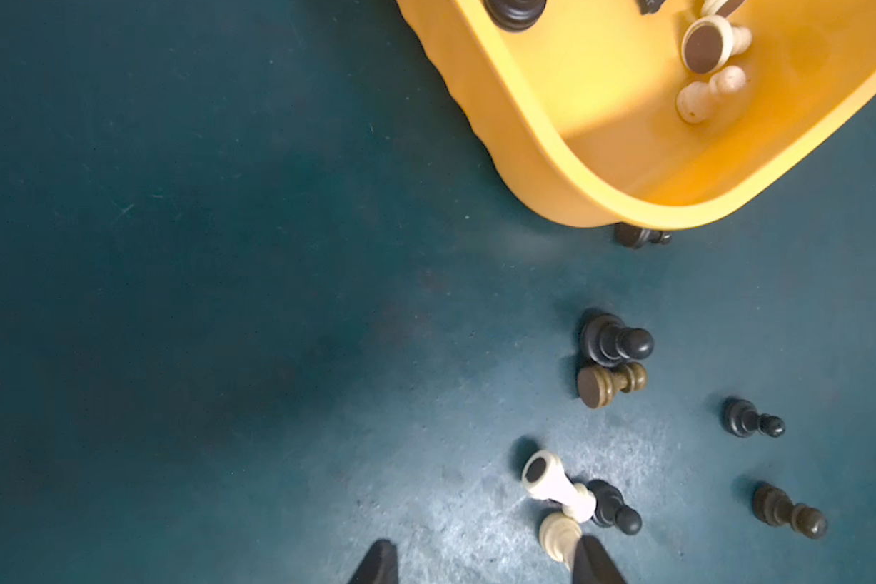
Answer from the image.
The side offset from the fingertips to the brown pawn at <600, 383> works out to 4cm right.
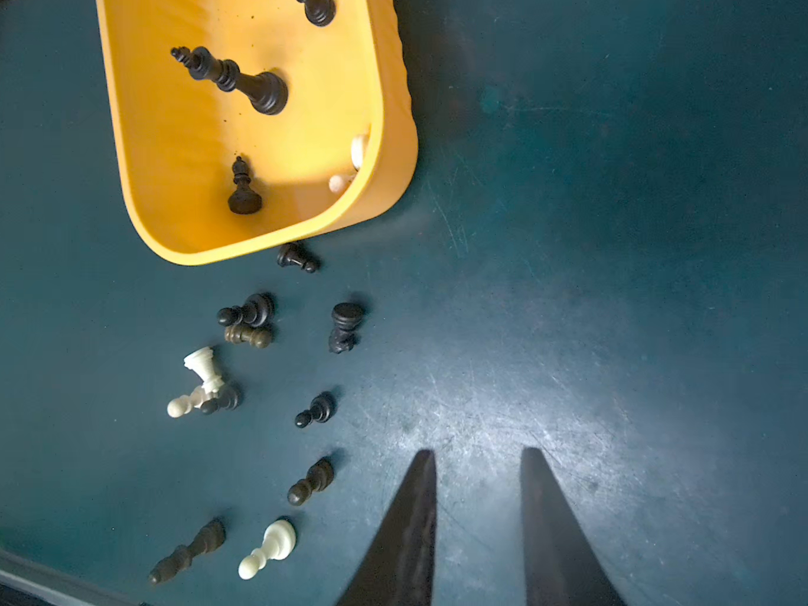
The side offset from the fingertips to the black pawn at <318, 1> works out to 9cm left.
